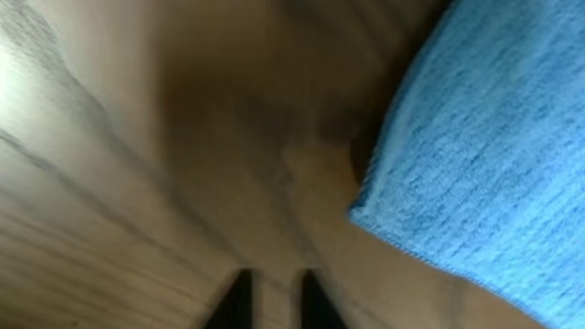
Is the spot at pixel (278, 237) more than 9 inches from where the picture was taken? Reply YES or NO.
NO
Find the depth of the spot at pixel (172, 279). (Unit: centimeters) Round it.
approximately 14 centimeters
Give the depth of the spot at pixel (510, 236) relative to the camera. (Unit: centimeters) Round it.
approximately 17 centimeters
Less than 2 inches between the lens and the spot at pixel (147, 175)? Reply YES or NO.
NO
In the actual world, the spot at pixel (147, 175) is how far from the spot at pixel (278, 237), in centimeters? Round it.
approximately 5 centimeters
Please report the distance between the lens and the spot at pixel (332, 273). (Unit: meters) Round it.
approximately 0.16 meters
